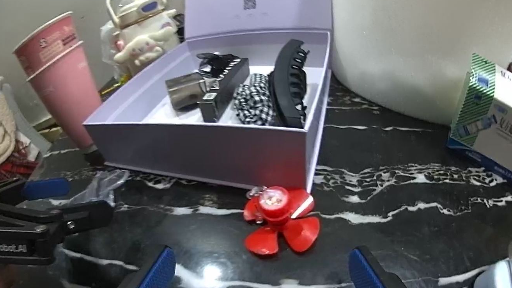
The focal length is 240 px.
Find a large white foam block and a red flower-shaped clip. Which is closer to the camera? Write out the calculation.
Large white foam block: pixel (406, 25), depth ≈ 16.0 cm
Red flower-shaped clip: pixel (277, 206), depth ≈ 13.5 cm
Depths: 13.5 < 16.0
Answer: red flower-shaped clip
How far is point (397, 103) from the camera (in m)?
0.218
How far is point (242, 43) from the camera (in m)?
0.306
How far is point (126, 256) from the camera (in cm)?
15.5
